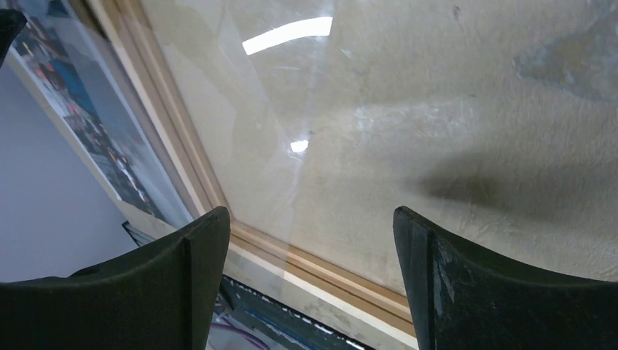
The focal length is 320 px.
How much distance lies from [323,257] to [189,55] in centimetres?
17.5

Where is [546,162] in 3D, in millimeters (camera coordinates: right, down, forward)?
(84, -7, 113)

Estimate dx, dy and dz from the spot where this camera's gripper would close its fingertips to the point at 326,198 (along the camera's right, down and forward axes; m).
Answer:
(0.009, -0.003, 0.056)

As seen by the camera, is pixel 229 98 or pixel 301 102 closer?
pixel 301 102

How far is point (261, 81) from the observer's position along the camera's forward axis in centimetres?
17.9

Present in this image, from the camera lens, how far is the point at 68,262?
0.658 metres

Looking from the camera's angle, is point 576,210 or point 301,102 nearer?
point 576,210

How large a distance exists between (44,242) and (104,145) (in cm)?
35.0

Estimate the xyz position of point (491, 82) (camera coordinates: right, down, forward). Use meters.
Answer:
(0.062, -0.034, 0.110)

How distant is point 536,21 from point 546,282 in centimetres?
7.7

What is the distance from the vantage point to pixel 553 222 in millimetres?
124

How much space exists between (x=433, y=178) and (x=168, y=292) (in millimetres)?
117

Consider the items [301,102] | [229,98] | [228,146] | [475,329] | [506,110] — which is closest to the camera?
[475,329]

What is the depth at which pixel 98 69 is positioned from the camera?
0.302 meters

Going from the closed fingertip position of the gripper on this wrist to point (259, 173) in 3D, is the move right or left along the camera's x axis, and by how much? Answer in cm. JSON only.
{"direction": "left", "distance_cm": 4.0}

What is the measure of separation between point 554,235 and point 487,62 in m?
0.077

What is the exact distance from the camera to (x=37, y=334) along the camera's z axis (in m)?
0.050

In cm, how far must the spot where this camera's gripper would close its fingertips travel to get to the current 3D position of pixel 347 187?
4.4

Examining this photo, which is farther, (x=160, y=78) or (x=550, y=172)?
(x=160, y=78)

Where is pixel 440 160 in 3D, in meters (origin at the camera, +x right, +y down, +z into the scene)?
(0.055, -0.009, 0.139)

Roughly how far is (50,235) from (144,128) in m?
0.504

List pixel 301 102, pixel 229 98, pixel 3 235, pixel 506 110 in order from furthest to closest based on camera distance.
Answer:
pixel 3 235
pixel 229 98
pixel 301 102
pixel 506 110

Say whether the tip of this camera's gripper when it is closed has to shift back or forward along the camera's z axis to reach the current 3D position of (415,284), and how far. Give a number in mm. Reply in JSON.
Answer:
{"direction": "back", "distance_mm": 32}

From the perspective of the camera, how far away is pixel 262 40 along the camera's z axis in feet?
0.530

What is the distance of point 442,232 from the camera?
10.8 cm

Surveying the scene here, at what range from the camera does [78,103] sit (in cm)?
40.6

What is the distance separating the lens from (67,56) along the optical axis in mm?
333
